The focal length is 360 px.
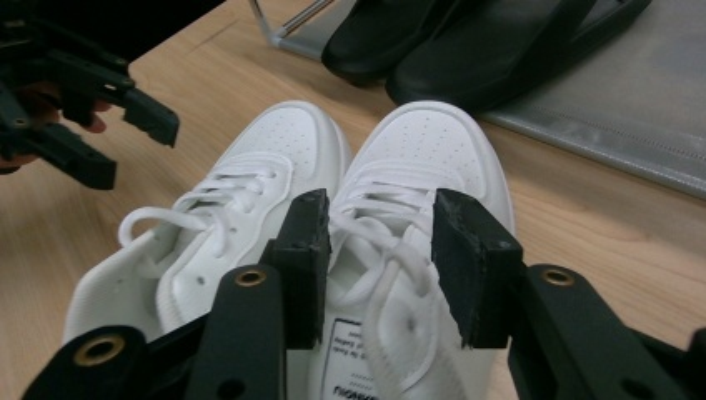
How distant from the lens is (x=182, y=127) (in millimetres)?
377

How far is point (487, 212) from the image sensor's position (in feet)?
0.288

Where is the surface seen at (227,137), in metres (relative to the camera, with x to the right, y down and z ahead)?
(-0.120, -0.060, 0.349)

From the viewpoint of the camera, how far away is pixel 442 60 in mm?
279

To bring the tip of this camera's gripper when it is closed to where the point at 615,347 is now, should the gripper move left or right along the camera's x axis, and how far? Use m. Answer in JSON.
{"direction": "right", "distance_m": 0.030}

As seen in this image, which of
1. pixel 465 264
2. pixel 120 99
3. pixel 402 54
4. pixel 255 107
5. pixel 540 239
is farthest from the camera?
pixel 255 107

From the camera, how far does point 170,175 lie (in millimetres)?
334

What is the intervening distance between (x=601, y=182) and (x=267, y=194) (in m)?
0.210

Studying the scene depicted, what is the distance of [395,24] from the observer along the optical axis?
0.326 meters

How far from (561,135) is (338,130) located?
155 mm

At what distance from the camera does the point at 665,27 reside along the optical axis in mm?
294

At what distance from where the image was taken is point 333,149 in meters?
0.236

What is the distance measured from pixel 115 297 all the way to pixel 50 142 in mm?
95

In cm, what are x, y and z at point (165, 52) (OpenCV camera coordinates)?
(-25.4, -20.1, 49.1)

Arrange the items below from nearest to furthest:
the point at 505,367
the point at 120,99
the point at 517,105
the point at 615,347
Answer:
the point at 615,347 < the point at 505,367 < the point at 120,99 < the point at 517,105

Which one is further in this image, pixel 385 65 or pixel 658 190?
pixel 385 65

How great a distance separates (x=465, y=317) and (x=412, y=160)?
0.138m

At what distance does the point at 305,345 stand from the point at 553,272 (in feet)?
0.173

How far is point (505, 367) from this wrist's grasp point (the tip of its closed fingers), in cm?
12.7

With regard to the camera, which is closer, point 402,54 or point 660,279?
point 660,279

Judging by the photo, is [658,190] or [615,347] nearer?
[615,347]

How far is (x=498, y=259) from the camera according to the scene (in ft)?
0.234

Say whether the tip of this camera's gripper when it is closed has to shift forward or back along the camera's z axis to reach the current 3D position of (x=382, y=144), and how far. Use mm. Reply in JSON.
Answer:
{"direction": "forward", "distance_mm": 111}

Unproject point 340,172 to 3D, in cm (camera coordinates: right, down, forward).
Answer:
(-0.7, -1.7, 23.4)

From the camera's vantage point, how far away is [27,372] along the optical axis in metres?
0.248

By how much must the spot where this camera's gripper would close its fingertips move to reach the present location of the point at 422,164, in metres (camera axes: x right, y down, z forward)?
(0.030, -0.026, 0.090)

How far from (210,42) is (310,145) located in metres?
0.342
